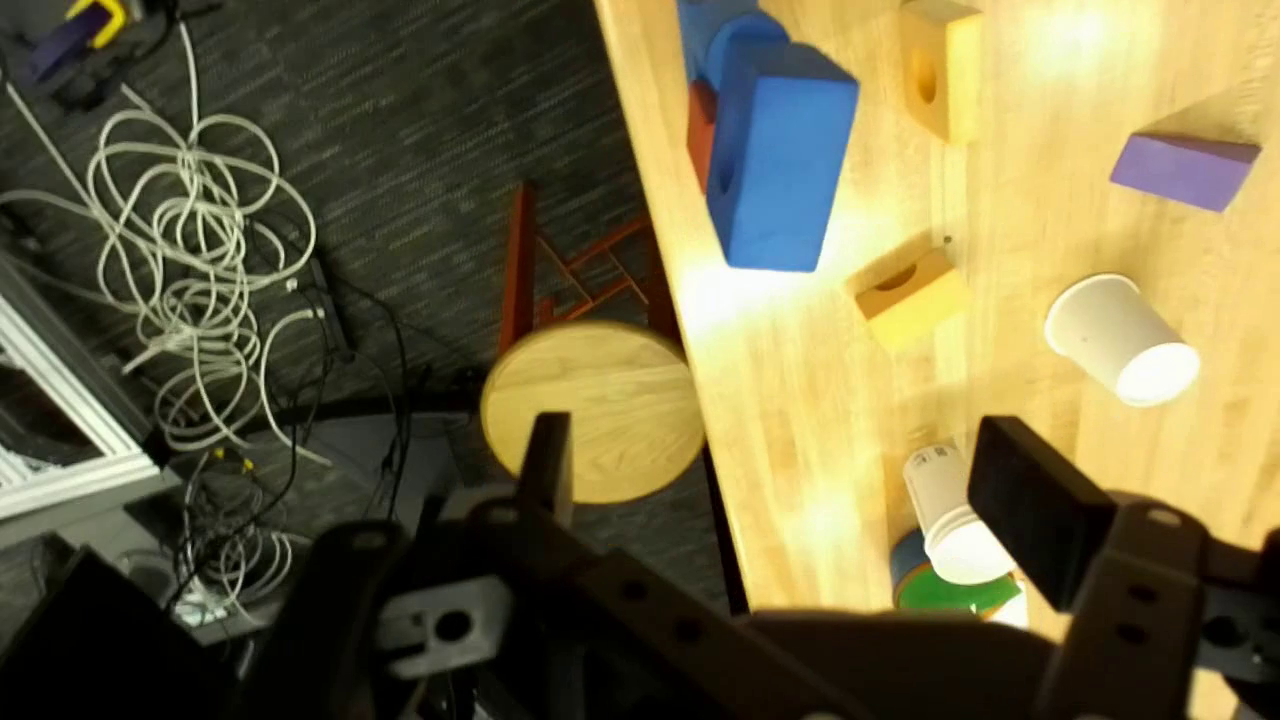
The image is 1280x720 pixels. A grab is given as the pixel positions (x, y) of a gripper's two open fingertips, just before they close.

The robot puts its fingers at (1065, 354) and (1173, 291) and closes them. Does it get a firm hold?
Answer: No

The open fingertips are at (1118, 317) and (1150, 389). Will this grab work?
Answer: Yes

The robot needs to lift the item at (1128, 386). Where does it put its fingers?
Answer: [[1084, 388], [1188, 319]]

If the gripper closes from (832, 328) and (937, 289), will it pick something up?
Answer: No

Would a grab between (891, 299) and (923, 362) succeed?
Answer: No

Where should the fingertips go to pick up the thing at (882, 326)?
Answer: [[858, 318], [962, 271]]

